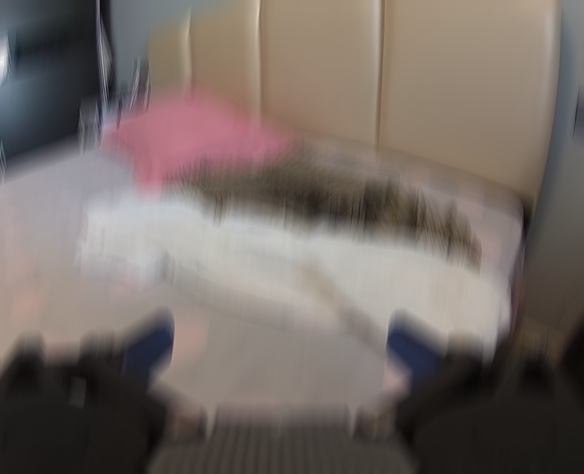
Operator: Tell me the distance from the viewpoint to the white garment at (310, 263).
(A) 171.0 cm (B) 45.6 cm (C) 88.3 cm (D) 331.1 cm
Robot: B
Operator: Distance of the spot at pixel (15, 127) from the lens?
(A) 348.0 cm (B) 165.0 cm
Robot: B
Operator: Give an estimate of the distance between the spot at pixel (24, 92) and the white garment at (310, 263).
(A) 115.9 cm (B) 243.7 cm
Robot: B
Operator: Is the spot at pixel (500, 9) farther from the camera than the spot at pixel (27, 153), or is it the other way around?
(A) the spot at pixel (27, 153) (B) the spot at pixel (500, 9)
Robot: A
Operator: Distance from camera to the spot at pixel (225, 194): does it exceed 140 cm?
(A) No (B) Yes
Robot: A
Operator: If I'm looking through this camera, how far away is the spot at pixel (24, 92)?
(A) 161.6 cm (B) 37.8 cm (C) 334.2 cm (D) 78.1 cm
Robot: A
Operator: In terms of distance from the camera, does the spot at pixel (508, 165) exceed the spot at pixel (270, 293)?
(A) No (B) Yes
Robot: B
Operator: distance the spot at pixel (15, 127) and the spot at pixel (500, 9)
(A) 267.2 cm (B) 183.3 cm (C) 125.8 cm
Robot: A
